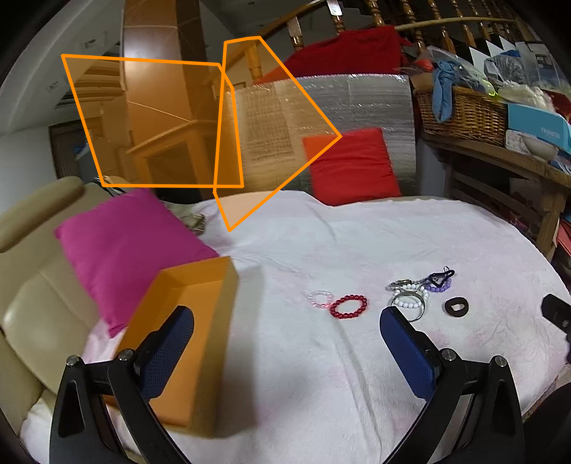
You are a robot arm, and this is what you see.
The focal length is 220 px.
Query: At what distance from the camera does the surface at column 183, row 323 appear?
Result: 9.5 centimetres
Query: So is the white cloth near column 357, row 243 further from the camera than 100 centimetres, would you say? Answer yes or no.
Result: no
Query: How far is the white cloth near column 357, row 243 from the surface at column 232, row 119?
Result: 91.3 centimetres
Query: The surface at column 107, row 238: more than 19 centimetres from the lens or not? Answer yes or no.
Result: yes
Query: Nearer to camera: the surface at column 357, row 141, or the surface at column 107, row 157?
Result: the surface at column 357, row 141
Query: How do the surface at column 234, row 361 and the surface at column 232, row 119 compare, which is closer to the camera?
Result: the surface at column 234, row 361
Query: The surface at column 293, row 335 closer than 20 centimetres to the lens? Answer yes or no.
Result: no
